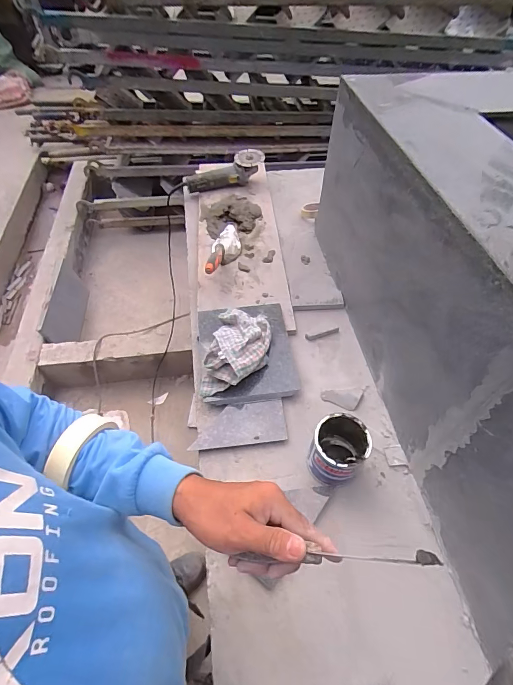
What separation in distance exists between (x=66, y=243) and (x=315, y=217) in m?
1.723

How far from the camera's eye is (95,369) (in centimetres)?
160.9

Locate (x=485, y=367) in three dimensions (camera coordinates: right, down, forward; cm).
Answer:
(31.0, 3.3, 48.9)

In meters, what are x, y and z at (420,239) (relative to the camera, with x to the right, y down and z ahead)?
(0.293, -0.184, 0.645)

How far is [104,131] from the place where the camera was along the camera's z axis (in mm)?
2236

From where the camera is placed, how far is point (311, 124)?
2.308m

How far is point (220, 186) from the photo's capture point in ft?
4.436

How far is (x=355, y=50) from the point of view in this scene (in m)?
2.150

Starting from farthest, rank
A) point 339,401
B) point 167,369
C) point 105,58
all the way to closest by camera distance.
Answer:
1. point 105,58
2. point 167,369
3. point 339,401

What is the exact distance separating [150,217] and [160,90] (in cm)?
73.6

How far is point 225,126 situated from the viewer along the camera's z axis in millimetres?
2191

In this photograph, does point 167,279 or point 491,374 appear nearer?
point 491,374

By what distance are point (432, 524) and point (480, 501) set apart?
0.175 meters

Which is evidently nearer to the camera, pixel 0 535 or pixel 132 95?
pixel 0 535

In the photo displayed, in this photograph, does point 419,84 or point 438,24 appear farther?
point 438,24

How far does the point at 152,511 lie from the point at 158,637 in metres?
0.099

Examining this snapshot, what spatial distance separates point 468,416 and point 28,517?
1.803 feet

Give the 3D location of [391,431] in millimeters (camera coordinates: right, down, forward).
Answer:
(290, 193, 778)

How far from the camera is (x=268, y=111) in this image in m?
2.198

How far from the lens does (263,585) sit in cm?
62.0

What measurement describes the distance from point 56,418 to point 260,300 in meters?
0.672

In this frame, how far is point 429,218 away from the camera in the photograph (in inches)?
23.11

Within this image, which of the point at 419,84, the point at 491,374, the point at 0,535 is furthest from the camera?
the point at 419,84
